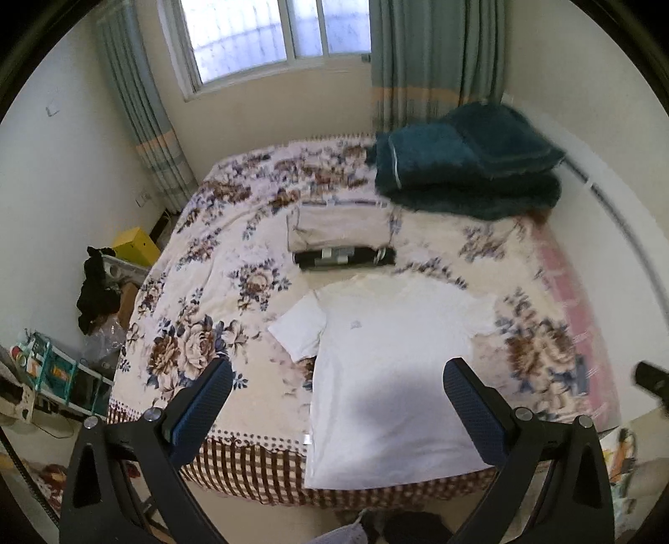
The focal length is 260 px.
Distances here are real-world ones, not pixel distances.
Can you measure pixel (432,437) to pixel (223,440)? -> 26.0 inches.
how far between pixel (221,165) and pixel (277,232) -> 42.6 inches.
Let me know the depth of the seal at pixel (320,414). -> I can't tell, because I don't see any seal.
Could you tell me how far apart the white T-shirt at pixel (389,355) and pixel (400,282) really are? -> 11.9 inches.
At which pixel can you see the bed, and how far away, in inches? -> (201,267), 43.7 inches
